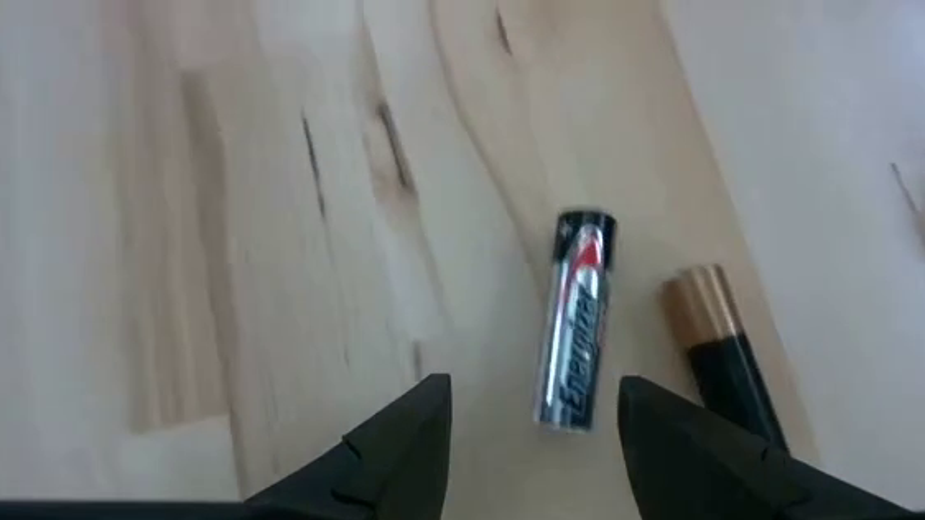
1. the silvery cylindrical battery how wide
Something like 1.2 cm.
2. In the real world, how long is the silvery cylindrical battery?
I make the silvery cylindrical battery about 4.8 cm.
3. How far back from the lens is the silvery cylindrical battery?
The depth is 12.0 cm.
